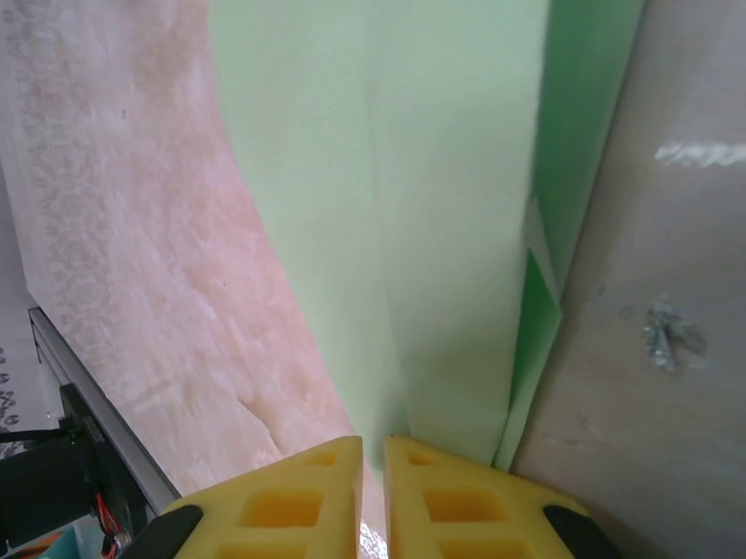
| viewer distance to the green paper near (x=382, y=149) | 0.08 m. |
